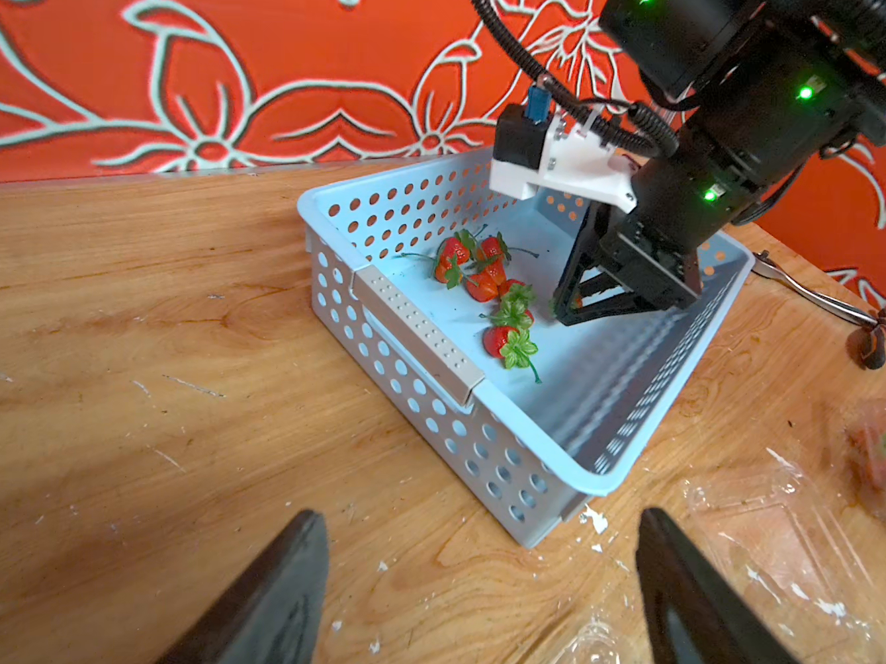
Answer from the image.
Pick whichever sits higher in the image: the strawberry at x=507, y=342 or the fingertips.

In the image, the strawberry at x=507, y=342 appears higher than the fingertips.

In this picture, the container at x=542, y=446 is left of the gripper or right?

Looks like right.

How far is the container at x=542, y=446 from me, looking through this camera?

Approximately 18 cm.

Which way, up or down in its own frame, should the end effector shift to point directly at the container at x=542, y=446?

Move down.

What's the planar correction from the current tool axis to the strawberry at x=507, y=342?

It's 2 cm right and 9 cm down.

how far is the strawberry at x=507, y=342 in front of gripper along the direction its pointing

Still 19 cm.

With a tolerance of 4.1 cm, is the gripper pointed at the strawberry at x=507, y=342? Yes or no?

no

